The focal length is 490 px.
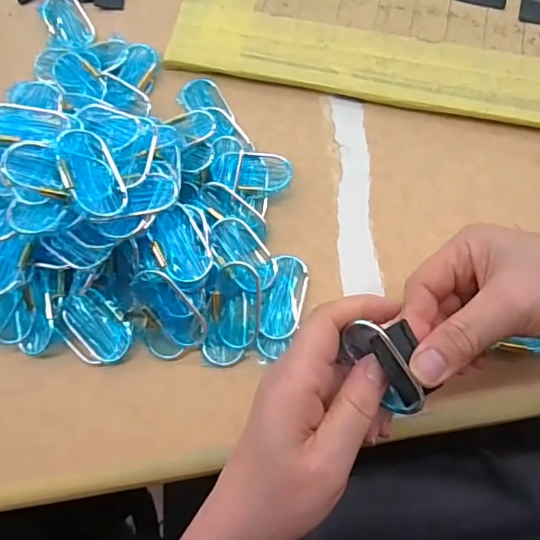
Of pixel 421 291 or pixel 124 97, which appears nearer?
pixel 421 291

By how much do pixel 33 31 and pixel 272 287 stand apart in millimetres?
309

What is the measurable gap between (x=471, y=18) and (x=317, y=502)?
0.373 meters

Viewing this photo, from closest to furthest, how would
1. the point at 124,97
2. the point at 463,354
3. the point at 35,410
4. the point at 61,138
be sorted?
the point at 463,354, the point at 61,138, the point at 35,410, the point at 124,97

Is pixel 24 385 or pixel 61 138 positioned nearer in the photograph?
pixel 61 138

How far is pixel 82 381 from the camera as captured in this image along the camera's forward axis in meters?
0.347

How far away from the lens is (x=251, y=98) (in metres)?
0.385

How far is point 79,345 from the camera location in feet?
1.143

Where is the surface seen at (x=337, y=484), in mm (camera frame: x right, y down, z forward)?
(33, 102, 239)

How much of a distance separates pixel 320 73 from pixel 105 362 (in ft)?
0.869

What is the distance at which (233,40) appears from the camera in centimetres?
38.8

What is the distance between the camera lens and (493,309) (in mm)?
231

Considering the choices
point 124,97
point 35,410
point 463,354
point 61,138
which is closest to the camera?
point 463,354

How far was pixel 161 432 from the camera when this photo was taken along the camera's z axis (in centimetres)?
33.3

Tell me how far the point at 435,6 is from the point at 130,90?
0.845ft

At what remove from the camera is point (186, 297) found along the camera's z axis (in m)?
0.326

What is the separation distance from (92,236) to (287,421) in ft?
0.555

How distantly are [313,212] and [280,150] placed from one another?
0.188 feet

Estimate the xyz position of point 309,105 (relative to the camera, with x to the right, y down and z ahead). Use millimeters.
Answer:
(32, -132, 379)

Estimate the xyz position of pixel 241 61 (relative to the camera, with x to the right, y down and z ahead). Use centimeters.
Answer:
(-2.2, -16.7, 38.3)

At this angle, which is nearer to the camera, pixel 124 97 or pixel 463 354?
pixel 463 354

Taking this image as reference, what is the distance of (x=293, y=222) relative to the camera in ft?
1.185

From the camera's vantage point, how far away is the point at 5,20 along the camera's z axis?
427mm
